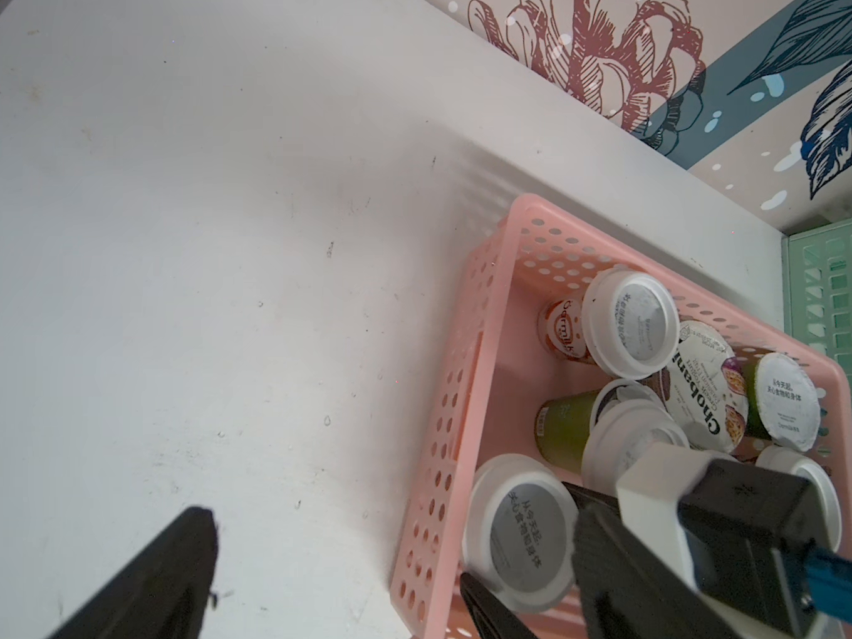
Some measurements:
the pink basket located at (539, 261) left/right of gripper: right
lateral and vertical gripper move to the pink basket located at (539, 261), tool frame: 11.1 centimeters to the right; 4.7 centimeters down
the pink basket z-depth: 32.9 centimeters
